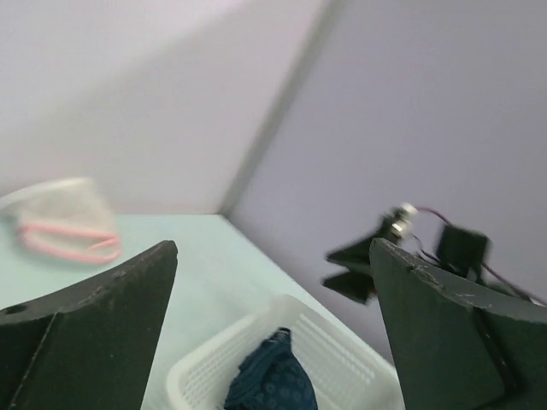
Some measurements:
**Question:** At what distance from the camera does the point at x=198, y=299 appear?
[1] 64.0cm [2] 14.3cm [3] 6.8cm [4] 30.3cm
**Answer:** [1]

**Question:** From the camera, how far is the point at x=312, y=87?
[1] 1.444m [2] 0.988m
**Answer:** [2]

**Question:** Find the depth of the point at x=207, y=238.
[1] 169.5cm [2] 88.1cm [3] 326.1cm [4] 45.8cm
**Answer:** [2]

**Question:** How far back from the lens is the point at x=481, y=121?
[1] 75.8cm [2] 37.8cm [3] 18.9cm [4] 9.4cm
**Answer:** [1]

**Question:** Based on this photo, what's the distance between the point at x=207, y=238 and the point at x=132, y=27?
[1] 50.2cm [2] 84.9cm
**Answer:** [1]

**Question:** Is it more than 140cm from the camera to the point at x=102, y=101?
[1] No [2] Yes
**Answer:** [1]

